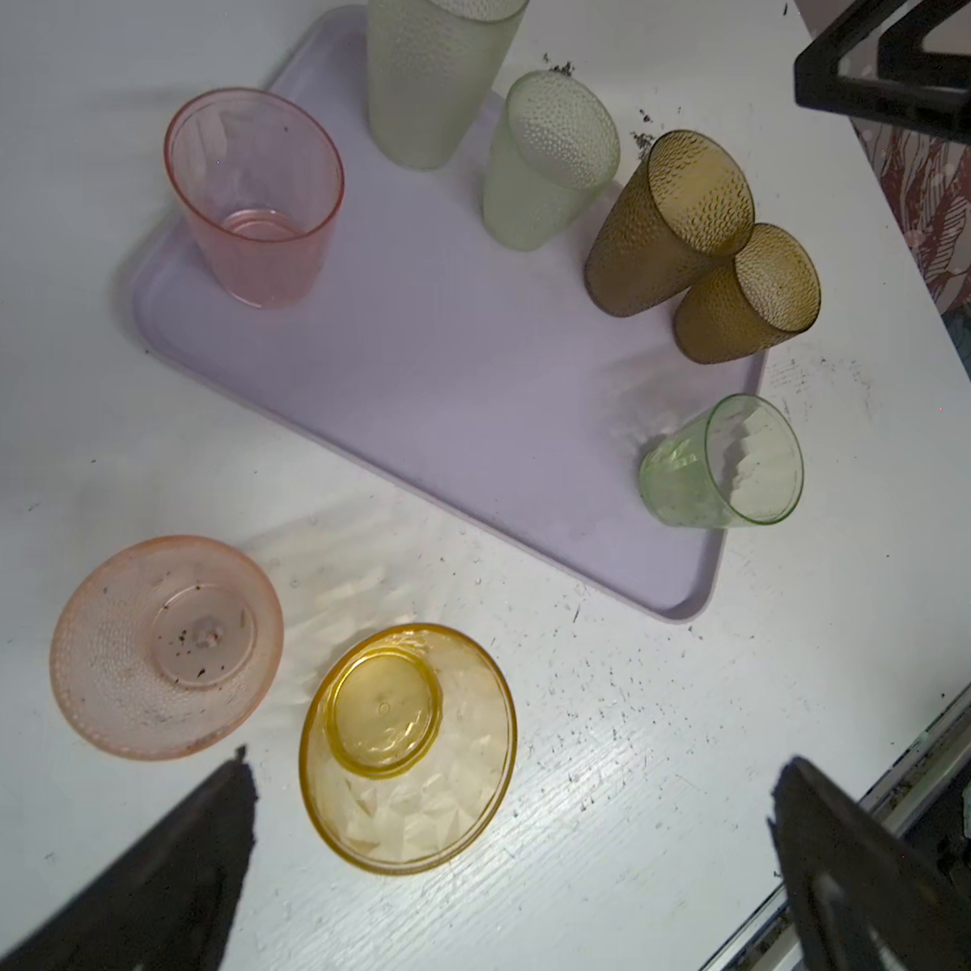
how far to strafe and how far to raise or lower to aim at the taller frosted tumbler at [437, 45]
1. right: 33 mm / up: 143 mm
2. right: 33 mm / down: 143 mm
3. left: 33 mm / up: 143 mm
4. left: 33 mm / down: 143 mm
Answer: 3
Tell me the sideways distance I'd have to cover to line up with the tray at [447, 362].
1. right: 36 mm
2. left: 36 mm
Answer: 2
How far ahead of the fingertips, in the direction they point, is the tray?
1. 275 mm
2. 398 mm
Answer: 1
